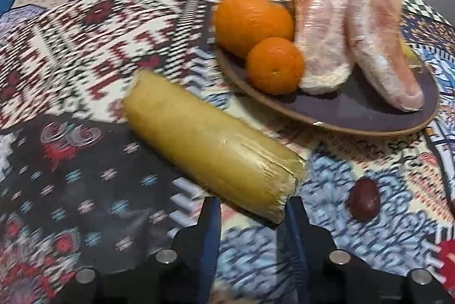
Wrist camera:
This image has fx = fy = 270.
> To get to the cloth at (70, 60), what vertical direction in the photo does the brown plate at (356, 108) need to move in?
up
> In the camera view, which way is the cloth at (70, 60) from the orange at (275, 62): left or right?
left
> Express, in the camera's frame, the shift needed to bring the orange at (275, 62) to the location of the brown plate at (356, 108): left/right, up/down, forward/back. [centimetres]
6.1 centimetres right / 2.4 centimetres down / 3.0 centimetres forward
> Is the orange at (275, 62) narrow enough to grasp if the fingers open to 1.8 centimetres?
no
